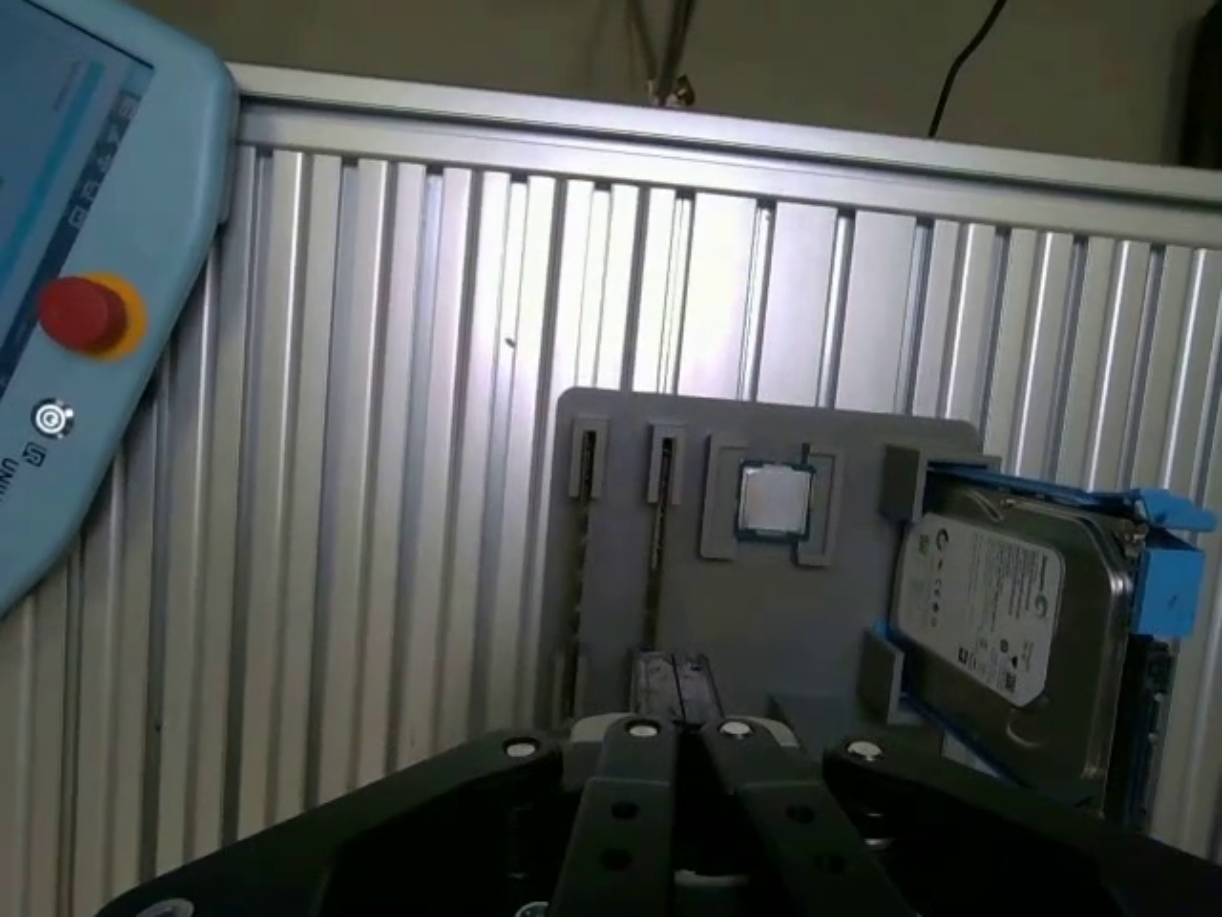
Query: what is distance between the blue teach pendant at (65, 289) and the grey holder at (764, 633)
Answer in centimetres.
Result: 34.2 centimetres
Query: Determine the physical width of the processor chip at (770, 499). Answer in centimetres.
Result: 3.3 centimetres
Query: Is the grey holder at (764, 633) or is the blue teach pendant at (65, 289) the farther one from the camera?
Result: The grey holder
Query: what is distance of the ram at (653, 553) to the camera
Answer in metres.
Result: 0.362 metres
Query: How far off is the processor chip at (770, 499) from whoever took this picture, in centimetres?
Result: 35.5 centimetres
